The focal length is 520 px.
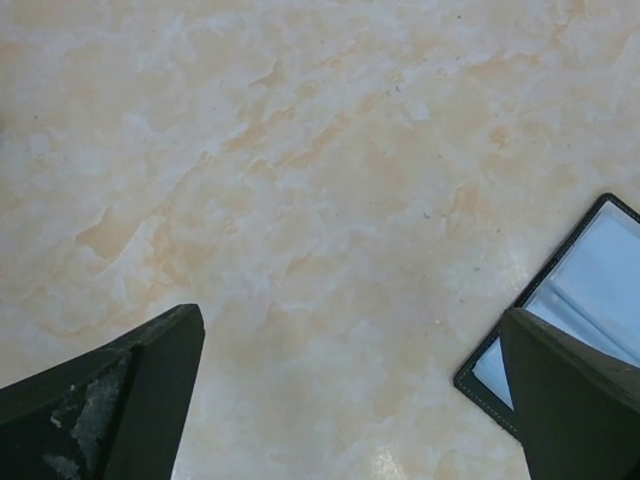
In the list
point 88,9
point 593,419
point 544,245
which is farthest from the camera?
point 88,9

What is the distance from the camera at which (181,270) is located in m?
0.333

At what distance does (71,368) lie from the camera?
0.322 feet

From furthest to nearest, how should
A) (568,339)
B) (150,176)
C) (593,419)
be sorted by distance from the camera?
(150,176), (568,339), (593,419)

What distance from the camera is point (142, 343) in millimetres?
112

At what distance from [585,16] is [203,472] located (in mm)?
387

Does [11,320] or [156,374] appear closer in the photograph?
[156,374]

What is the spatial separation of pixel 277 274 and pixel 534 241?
0.536ft

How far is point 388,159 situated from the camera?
33.9 centimetres

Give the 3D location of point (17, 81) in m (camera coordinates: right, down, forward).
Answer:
(-0.205, -0.107, 0.365)

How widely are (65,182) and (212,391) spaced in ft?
0.548

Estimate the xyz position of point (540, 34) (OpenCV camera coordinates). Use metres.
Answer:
(0.150, -0.140, 0.349)

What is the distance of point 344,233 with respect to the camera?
331 mm

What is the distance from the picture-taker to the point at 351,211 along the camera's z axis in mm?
334

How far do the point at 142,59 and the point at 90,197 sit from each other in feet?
0.329

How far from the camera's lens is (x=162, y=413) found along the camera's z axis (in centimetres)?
12.0

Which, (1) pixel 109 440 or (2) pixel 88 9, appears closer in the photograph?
(1) pixel 109 440

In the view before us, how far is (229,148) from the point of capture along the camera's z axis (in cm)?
34.7

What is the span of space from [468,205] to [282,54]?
6.32 inches

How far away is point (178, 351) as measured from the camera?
13.3 cm

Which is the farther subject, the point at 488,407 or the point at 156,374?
the point at 488,407

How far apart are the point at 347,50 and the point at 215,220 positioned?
145 mm

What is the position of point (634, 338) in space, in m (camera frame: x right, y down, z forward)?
(0.189, 0.059, 0.299)
